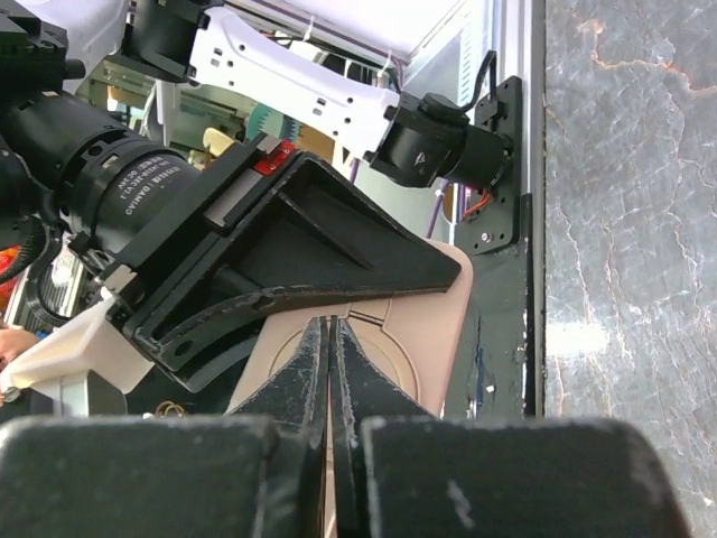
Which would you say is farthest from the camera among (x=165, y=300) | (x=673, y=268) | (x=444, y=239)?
(x=444, y=239)

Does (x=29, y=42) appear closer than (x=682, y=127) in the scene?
Yes

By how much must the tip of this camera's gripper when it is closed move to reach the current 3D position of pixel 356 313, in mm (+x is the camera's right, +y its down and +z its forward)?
(8, 0, 44)

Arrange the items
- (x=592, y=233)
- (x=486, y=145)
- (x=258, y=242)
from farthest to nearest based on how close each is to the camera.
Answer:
(x=486, y=145)
(x=592, y=233)
(x=258, y=242)

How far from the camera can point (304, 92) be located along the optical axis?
453mm

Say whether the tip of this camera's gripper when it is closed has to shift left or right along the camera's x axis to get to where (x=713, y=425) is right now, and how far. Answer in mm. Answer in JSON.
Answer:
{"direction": "right", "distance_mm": 225}

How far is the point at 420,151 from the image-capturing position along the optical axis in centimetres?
46.7

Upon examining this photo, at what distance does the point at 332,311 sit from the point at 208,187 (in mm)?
67

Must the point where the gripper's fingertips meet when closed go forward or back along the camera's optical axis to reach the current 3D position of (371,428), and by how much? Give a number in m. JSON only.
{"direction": "back", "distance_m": 0.113}

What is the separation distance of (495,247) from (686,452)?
9.84 inches

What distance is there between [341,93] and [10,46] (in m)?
0.293

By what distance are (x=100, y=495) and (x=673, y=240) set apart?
1.313 ft

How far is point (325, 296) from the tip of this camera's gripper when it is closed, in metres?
0.037

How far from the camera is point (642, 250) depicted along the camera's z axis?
370 mm

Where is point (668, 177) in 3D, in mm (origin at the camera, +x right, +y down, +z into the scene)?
(227, -67, 363)

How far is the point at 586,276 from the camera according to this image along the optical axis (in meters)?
0.410

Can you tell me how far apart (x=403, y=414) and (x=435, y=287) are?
0.393 feet

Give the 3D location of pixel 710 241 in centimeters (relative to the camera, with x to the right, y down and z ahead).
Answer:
(23.2, -1.8, 32.7)

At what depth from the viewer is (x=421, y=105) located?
0.467 metres

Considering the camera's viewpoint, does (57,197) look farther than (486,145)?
No

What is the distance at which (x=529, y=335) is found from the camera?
1.488 feet

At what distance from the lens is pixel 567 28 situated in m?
0.498

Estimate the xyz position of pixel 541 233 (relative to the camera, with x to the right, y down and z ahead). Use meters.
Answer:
(0.175, -0.034, 0.471)

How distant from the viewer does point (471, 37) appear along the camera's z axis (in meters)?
0.662

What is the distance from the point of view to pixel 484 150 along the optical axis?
499 mm

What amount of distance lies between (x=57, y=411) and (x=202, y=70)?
0.381 meters

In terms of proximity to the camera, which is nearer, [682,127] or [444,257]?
[444,257]
